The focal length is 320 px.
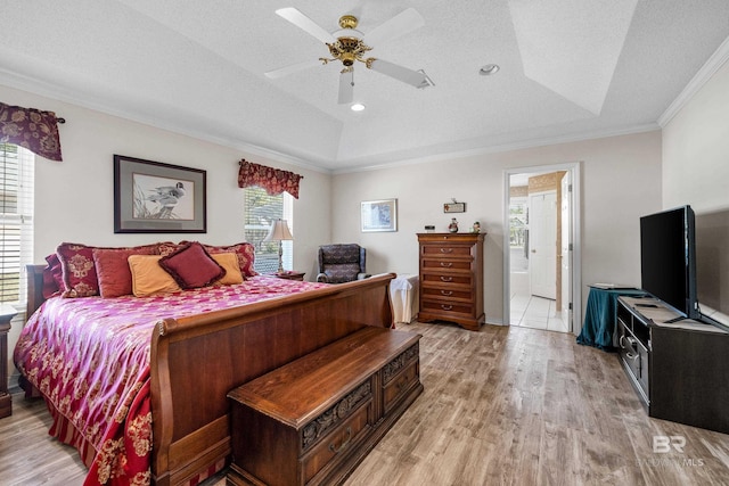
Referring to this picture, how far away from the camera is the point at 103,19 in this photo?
7.13 feet

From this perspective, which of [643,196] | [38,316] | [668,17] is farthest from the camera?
[643,196]

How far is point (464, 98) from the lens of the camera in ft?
10.9

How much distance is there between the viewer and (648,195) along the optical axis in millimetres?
3545

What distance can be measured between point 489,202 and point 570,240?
1.09 m

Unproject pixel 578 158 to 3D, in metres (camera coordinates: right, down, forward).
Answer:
(2.63, -1.04, 3.88)

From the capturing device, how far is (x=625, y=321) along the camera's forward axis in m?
2.84

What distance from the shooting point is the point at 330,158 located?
4.89m

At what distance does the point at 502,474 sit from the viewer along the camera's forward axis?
1.62 metres

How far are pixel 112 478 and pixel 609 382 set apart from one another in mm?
3322

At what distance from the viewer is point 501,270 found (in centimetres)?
432

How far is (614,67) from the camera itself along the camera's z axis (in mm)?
2436

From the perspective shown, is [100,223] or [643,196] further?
[643,196]

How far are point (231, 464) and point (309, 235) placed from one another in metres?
3.97

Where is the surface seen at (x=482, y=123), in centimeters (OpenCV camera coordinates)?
(138, -140, 369)

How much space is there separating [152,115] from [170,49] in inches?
37.6

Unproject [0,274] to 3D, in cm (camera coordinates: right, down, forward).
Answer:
(-283, 25, 245)

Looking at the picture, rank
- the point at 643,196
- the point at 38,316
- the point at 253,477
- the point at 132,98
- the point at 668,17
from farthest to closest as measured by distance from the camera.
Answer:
the point at 643,196 > the point at 132,98 > the point at 38,316 > the point at 668,17 > the point at 253,477

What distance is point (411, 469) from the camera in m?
1.65

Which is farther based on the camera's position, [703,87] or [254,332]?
[703,87]

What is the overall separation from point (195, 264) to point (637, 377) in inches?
151

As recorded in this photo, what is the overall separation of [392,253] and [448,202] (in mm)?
1223

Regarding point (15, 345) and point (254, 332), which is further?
point (15, 345)
